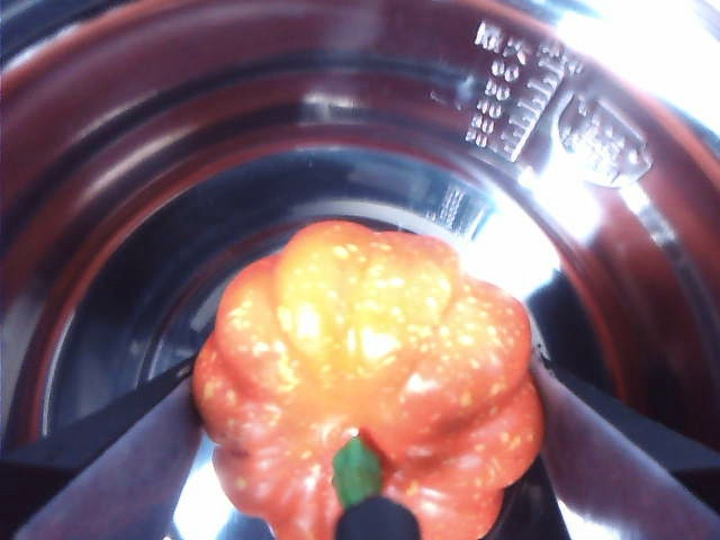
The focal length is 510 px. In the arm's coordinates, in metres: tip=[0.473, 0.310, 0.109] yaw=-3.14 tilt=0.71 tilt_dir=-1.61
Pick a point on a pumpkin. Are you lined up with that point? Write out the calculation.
Pumpkin: at (367, 381)
Spot straight below the gripper: (368, 366)
Error right in the image ≈ -0.002 m
Error up in the image ≈ -0.009 m
Image right, in the arm's axes = (cos(yaw), sin(yaw)) = (cos(-3.14), sin(-3.14)) = (-1.000, -0.002)
Image up, in the arm's axes = (-sin(yaw), cos(yaw)) = (0.002, -1.000)
Move = error right × image right + error up × image up = -0.002 × (-1.000, -0.002) + (-0.009) × (0.002, -1.000) = (0.002, 0.009) m
New position = tip + move = (0.473, 0.310) + (0.002, 0.009) = (0.475, 0.319) m
Distance to move = √(0.002² + 0.009²) = 0.009 m
Lined up (within 0.02 m)? 0.009 < 0.02, so yes
